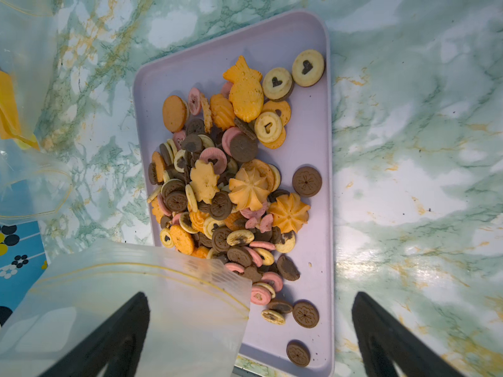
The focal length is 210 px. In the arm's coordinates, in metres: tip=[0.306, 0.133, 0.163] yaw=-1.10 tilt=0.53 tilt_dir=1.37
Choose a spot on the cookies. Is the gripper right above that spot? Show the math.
Cookies: at (224, 183)
Where the gripper would land: (301, 218)
Gap right in the picture ≈ -0.085 m
Gap up in the picture ≈ 0.031 m
Picture right, in the arm's axes = (cos(yaw), sin(yaw)) = (cos(-1.10), sin(-1.10)) = (0.454, -0.891)
Picture up, in the arm's axes = (-sin(yaw), cos(yaw)) = (0.891, 0.454)
Move = gap right * picture right + gap up * picture up = -0.085 * (0.454, -0.891) + 0.031 * (0.891, 0.454) = (-0.011, 0.090) m
New position = tip + move = (0.306, 0.133) + (-0.011, 0.090) = (0.295, 0.223) m
Length of the move = sqrt((-0.011)^2 + 0.090^2) = 0.091 m
Lined up (within 0.02 m)? 0.091 >= 0.02, so no
